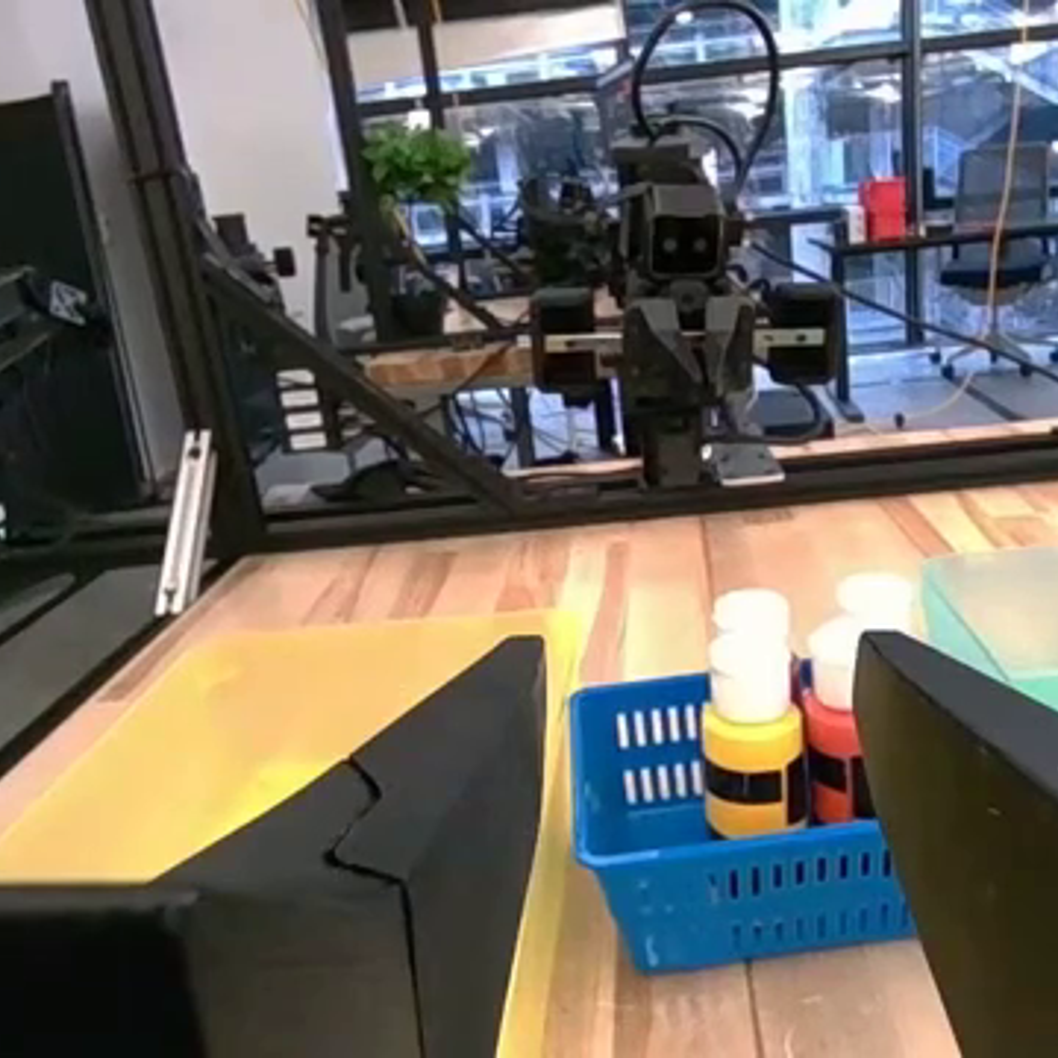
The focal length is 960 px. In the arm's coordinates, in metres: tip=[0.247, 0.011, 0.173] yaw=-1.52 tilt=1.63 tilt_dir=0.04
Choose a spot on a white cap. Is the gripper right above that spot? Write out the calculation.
White cap: at (747, 659)
Going straight down, the gripper lands: below the image
Offset right in the image: about 0.016 m
Offset up in the image: about 0.186 m
Image right, in the arm's axes = (cos(yaw), sin(yaw)) = (cos(-1.52), sin(-1.52)) = (0.051, -0.999)
Image up, in the arm's axes = (-sin(yaw), cos(yaw)) = (0.999, 0.051)
Move = offset right * image right + offset up * image up = 0.016 * (0.051, -0.999) + 0.186 * (0.999, 0.051) = (0.187, -0.006) m
New position = tip + move = (0.247, 0.011) + (0.187, -0.006) = (0.434, 0.005) m
Distance to move = sqrt(0.187^2 + (-0.006)^2) = 0.187 m
Lined up (within 0.02 m)? 0.187 >= 0.02, so no
